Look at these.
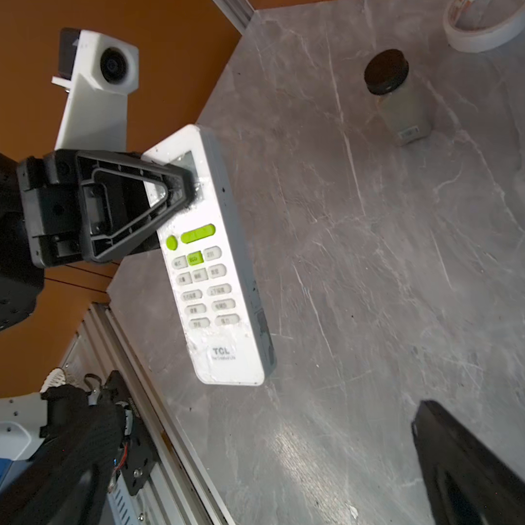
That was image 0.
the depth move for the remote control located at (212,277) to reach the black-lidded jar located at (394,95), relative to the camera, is farther
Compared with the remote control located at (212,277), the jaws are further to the right in the image.
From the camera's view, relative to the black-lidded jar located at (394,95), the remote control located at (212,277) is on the left.
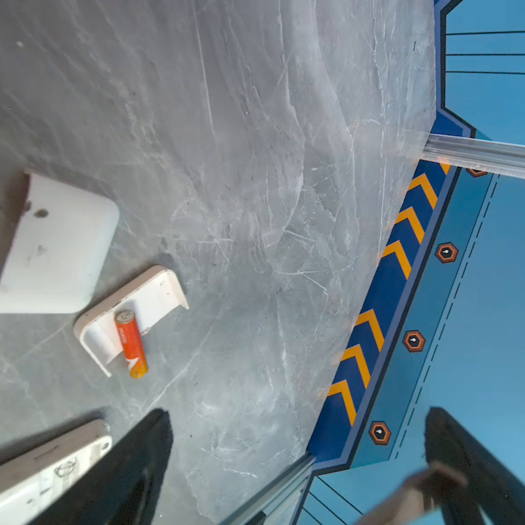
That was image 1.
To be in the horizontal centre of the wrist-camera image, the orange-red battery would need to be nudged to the right.
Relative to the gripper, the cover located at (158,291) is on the left.
